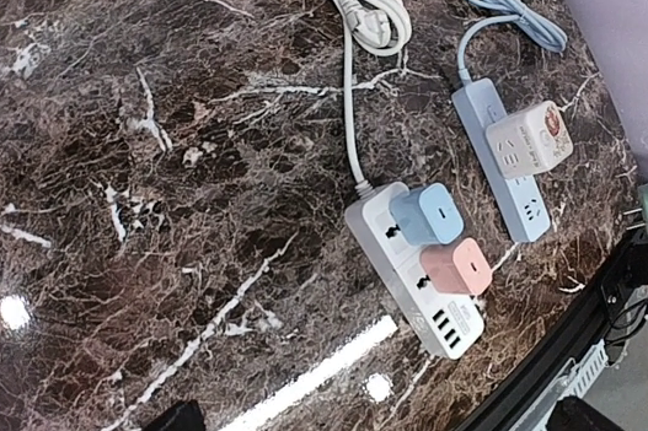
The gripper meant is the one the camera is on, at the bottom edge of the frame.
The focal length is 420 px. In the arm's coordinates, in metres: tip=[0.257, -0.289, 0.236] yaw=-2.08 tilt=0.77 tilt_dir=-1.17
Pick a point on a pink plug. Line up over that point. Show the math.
Pink plug: pixel (458, 267)
Going straight down, the gripper lands at: (223, 328)
Offset right in the image ≈ 0.154 m
Offset up in the image ≈ 0.042 m
Image right, in the arm's axes = (cos(yaw), sin(yaw)) = (cos(-2.08), sin(-2.08)) = (-0.487, -0.873)
Image up, in the arm's axes = (-sin(yaw), cos(yaw)) = (0.873, -0.487)
Move = offset right × image right + offset up × image up = 0.154 × (-0.487, -0.873) + 0.042 × (0.873, -0.487) = (-0.038, -0.155) m
New position = tip + move = (0.257, -0.289) + (-0.038, -0.155) = (0.219, -0.444) m
Length of the move = √((-0.038)² + (-0.155)²) = 0.160 m
Lined up already (within 0.02 m)? 0.160 ≥ 0.02, so no
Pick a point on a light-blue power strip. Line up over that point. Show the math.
Light-blue power strip: pixel (478, 106)
Going straight down, the gripper lands at: (223, 328)
Offset right in the image ≈ 0.229 m
Offset up in the image ≈ 0.198 m
Image right, in the arm's axes = (cos(yaw), sin(yaw)) = (cos(-2.08), sin(-2.08)) = (-0.487, -0.873)
Image up, in the arm's axes = (-sin(yaw), cos(yaw)) = (0.873, -0.487)
Move = offset right × image right + offset up × image up = 0.229 × (-0.487, -0.873) + 0.198 × (0.873, -0.487) = (0.061, -0.296) m
New position = tip + move = (0.257, -0.289) + (0.061, -0.296) = (0.318, -0.585) m
Length of the move = √(0.061² + (-0.296)²) = 0.302 m
Lined up already (within 0.02 m)? 0.302 ≥ 0.02, so no
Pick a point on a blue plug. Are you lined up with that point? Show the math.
Blue plug: pixel (427, 216)
Going straight down, the gripper lands at: (223, 328)
Offset right in the image ≈ 0.127 m
Offset up in the image ≈ 0.078 m
Image right, in the arm's axes = (cos(yaw), sin(yaw)) = (cos(-2.08), sin(-2.08)) = (-0.487, -0.873)
Image up, in the arm's axes = (-sin(yaw), cos(yaw)) = (0.873, -0.487)
Move = offset right × image right + offset up × image up = 0.127 × (-0.487, -0.873) + 0.078 × (0.873, -0.487) = (0.006, -0.149) m
New position = tip + move = (0.257, -0.289) + (0.006, -0.149) = (0.263, -0.438) m
Length of the move = √(0.006² + (-0.149)²) = 0.149 m
Lined up (within 0.02 m)? 0.149 ≥ 0.02, so no
